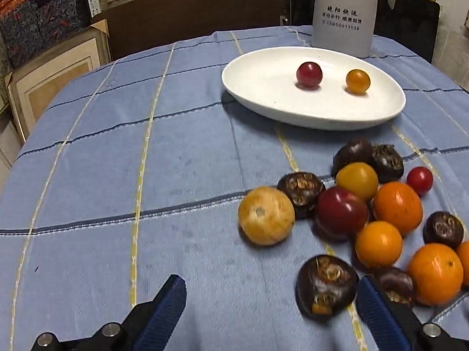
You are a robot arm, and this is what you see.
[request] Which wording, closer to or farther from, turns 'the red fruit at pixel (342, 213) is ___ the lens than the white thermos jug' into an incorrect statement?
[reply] Farther from.
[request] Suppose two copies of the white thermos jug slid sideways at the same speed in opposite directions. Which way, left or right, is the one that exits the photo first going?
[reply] Right.
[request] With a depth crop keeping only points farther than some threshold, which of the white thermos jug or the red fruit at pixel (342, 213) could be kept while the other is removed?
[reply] The white thermos jug.
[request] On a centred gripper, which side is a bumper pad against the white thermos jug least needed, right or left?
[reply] Left.
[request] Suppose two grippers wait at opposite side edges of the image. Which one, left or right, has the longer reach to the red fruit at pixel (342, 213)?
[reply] Left.
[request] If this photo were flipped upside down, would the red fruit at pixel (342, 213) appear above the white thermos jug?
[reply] Yes.
